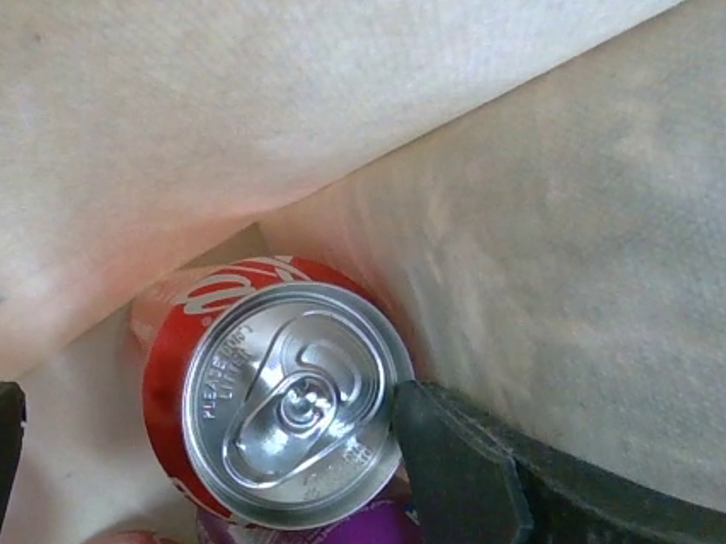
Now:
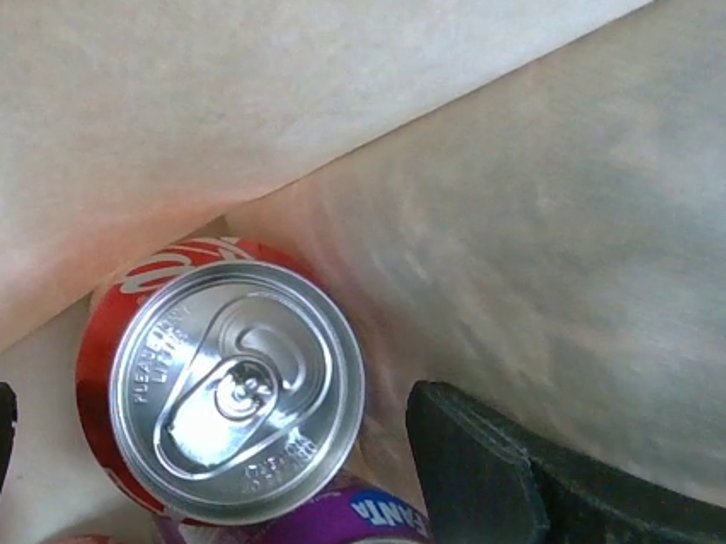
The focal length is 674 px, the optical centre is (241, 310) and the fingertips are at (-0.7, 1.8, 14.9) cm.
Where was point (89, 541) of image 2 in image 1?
[135, 536]
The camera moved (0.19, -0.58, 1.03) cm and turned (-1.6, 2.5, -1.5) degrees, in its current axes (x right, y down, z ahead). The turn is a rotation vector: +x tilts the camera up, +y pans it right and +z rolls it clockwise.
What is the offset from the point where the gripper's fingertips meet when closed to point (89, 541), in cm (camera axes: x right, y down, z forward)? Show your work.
Same point in image 1: (135, 536)
Lens distortion: small
Without the rotation = (135, 536) rotated by (1.6, -2.5, 1.5) degrees = (100, 514)
Shift in y = 514 − 541 = -27 px
Pixels from centre = 514 − 310 = 204 px
Depth = (focal length × move down − pixels from centre × move ahead) / shift = (674 × (-0.58) − 204 × 1.03) / (-27) = (-390.92 − 210.12) / (-27) = -601.04 / (-27) = 22.3 cm
Right of the camera = (x − centre x) × depth / focal length = (89 − 241) × 22.3 / 674 = -5.0 cm
Down from the camera = (y − centre y) × depth / focal length = (541 − 310) × 22.3 / 674 = 7.6 cm
From the fingertips = (right, down, depth) − fingertips = (-5.0, 7.6, 22.3) − (-0.7, 1.8, 14.9) = (-4.3, 5.8, 7.4) cm
Would closing now pinch that exact spot? no
